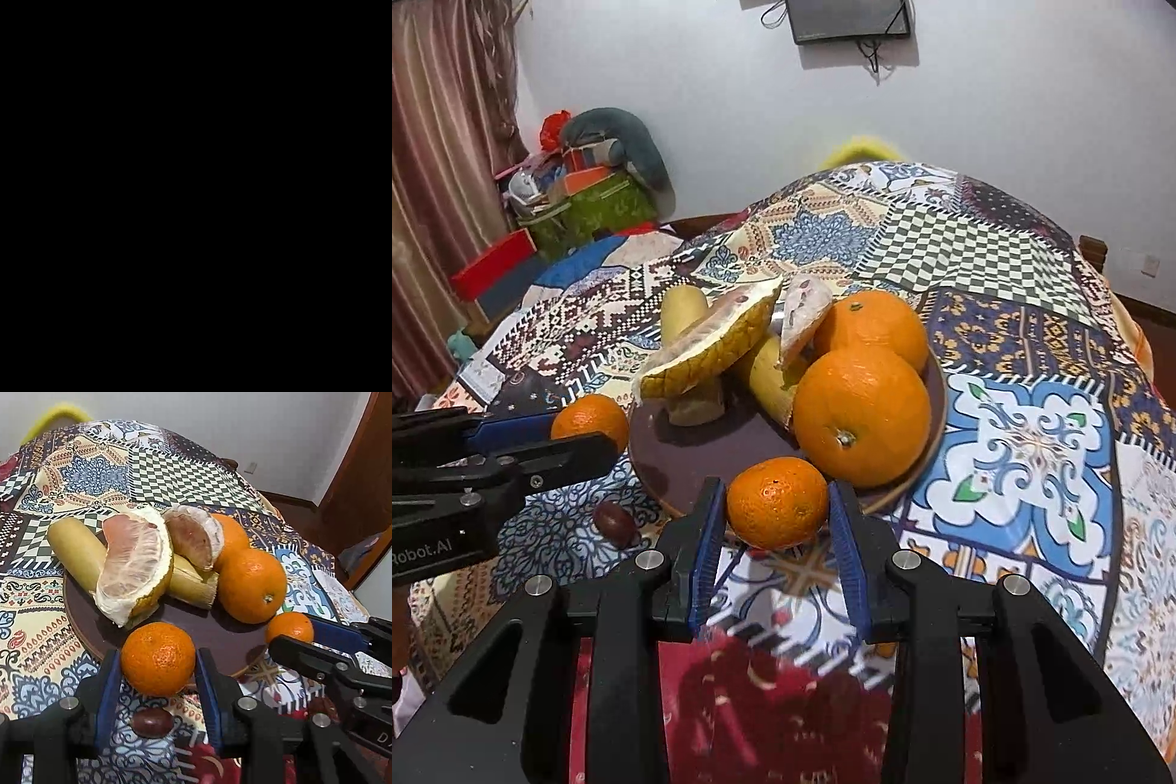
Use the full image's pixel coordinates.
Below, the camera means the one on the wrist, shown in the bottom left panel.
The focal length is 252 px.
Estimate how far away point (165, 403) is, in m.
1.10
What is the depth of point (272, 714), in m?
0.07
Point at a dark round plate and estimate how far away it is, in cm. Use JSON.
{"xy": [199, 635], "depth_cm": 20.8}
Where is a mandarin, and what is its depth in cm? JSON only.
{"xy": [159, 659], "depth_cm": 10.7}
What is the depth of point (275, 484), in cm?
174.3
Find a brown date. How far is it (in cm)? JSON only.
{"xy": [153, 724], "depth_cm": 13.8}
